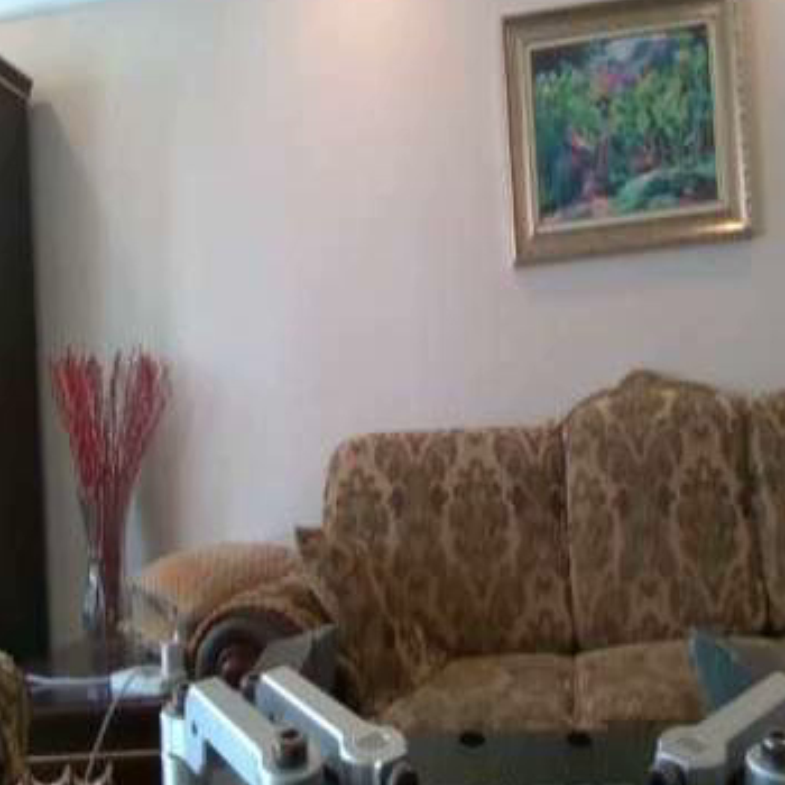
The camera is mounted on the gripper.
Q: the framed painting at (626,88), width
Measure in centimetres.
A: 78.8 centimetres
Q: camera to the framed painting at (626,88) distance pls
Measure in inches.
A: 96.7 inches
